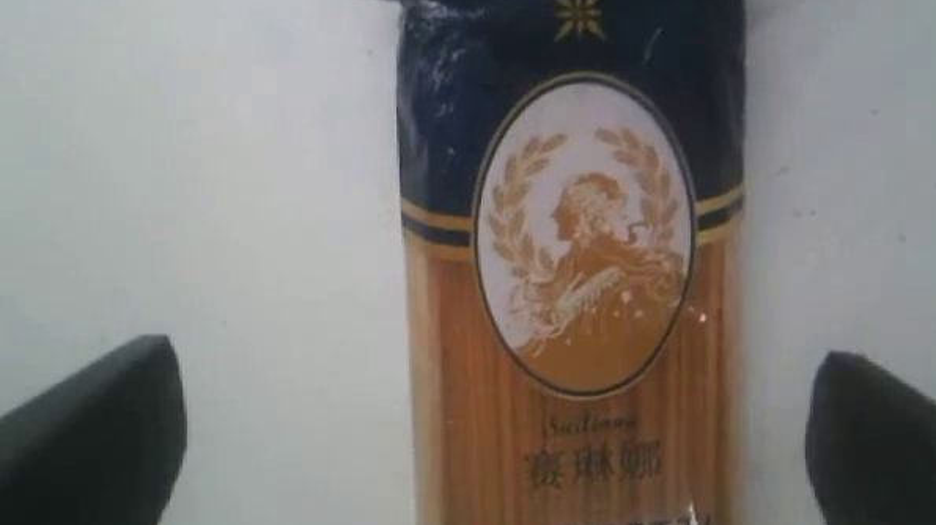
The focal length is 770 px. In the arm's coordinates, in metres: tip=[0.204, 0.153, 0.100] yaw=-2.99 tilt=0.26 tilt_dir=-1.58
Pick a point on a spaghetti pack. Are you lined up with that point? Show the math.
Spaghetti pack: pixel (565, 263)
Going straight down, the gripper lands at: (482, 317)
Offset right in the image ≈ 0.019 m
Offset up in the image ≈ 0.014 m
Image right, in the arm's axes = (cos(yaw), sin(yaw)) = (cos(-2.99), sin(-2.99)) = (-0.989, -0.151)
Image up, in the arm's axes = (-sin(yaw), cos(yaw)) = (0.151, -0.989)
Move = offset right × image right + offset up × image up = 0.019 × (-0.989, -0.151) + 0.014 × (0.151, -0.989) = (-0.017, -0.017) m
Target = tip + move = (0.204, 0.153) + (-0.017, -0.017) = (0.187, 0.136) m
Distance to move = √((-0.017)² + (-0.017)²) = 0.024 m
Lined up (within 0.02 m)? 0.024 ≥ 0.02, so no
